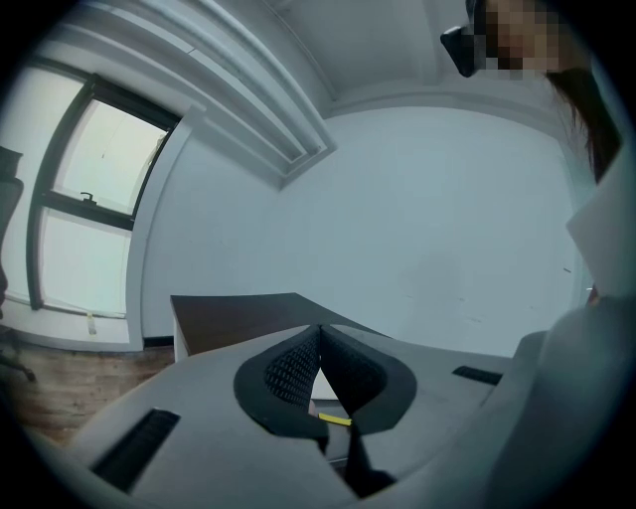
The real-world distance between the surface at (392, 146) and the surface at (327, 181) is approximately 23.4 inches.
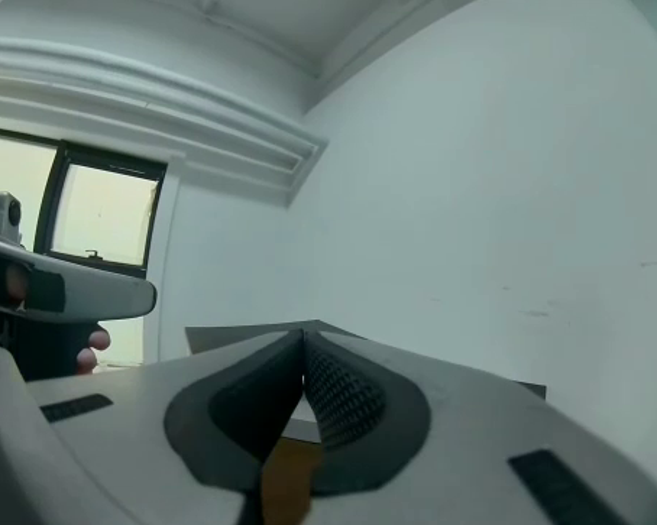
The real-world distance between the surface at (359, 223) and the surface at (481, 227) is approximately 26.1 inches.
